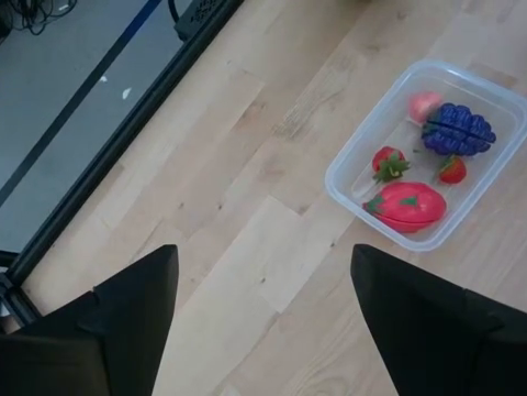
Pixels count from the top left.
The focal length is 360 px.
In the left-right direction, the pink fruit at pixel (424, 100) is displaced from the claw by 18.3 cm right.
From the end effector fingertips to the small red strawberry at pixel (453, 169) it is 31.6 cm.
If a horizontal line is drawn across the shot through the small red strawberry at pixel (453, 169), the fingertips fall below it.
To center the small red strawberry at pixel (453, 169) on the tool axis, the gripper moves 20.3 cm right and 3.4 cm down.
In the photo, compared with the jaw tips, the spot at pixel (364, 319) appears lower.
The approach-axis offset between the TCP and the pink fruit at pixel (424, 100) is 28.2 cm.
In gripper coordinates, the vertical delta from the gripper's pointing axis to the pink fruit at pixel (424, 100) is 2.8 cm up.
